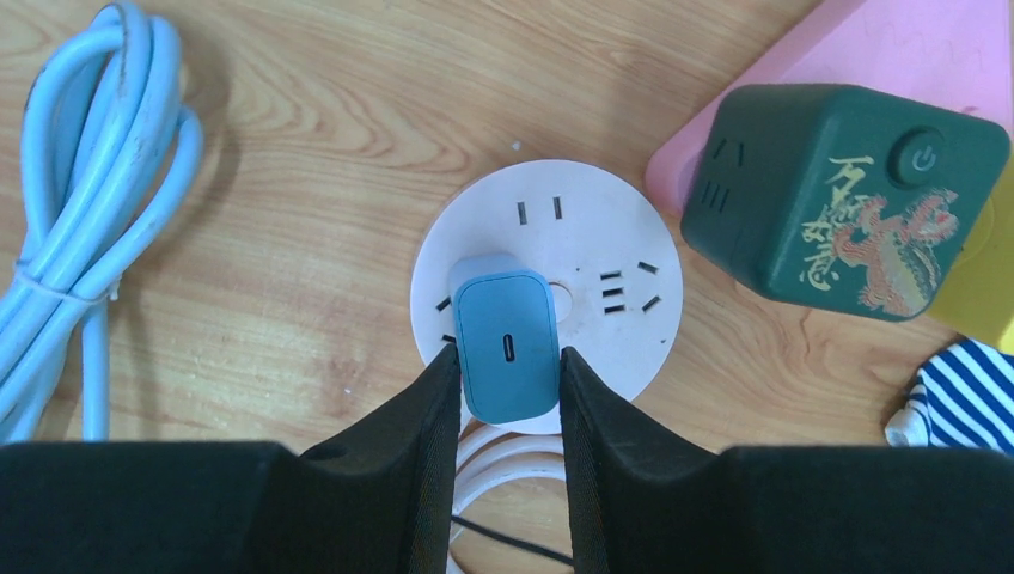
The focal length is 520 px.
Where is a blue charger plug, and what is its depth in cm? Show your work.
Pixel: (505, 311)
Endpoints: (457, 343), (556, 332)
Apparent size = √((556 − 457)² + (343 − 332)²) = 100 px
Physical size ≈ 2.6 cm
Depth = focal length × physical size / apparent size = 520 × 2.6 / 100 = 13.5 cm
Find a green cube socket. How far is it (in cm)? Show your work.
Pixel: (850, 172)
Endpoints: (813, 306), (871, 90)
Apparent size = √((871 − 813)² + (306 − 90)²) = 224 px
Physical size ≈ 5.5 cm
Depth = focal length × physical size / apparent size = 520 × 5.5 / 224 = 12.8 cm
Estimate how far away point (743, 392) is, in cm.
23.5
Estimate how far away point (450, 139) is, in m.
0.201
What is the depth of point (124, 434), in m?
0.200
